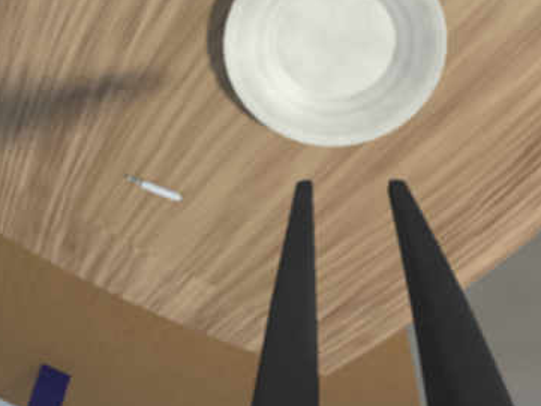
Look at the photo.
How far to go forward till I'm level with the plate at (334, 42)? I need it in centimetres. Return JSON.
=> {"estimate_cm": 14.9}
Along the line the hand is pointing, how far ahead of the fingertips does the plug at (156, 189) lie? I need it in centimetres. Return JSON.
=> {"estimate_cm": 14.7}
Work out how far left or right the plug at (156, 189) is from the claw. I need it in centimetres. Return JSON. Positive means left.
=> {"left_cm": 13.4}
